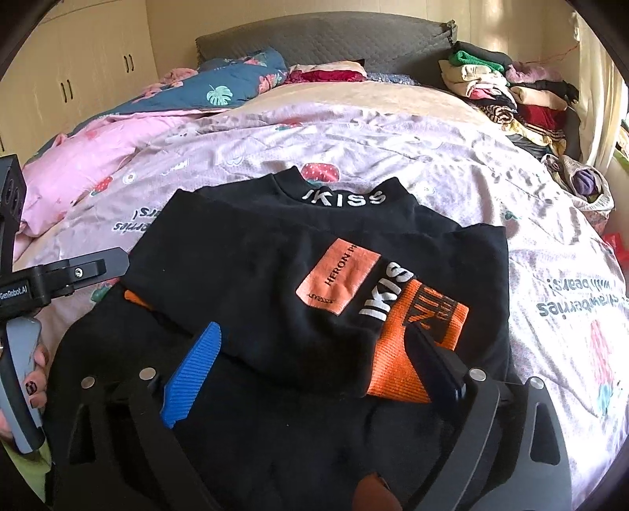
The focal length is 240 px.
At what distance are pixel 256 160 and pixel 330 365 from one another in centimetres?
33.5

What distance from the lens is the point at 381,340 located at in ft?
0.461

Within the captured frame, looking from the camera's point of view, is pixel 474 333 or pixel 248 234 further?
pixel 248 234

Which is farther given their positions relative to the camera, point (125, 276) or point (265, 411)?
point (125, 276)

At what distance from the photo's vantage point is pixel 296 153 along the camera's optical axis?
37.1 centimetres

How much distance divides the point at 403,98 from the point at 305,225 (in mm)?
946

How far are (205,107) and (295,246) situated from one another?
886mm

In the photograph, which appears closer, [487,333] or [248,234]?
[487,333]

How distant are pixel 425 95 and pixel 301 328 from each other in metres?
1.268

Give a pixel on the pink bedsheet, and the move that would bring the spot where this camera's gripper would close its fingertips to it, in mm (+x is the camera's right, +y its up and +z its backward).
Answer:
(393, 157), offset (131, 200, -225)

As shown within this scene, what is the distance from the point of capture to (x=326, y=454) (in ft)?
0.328

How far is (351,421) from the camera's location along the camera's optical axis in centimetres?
11.6

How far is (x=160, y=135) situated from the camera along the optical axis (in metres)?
0.541

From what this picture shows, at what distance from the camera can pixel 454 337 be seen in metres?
0.131

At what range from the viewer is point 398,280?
0.169 meters

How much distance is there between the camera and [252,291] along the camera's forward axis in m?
0.175

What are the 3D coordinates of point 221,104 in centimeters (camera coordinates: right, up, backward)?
(-36.7, 61.6, -77.6)

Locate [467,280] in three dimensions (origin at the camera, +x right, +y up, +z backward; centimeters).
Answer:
(12.9, -1.9, -17.1)
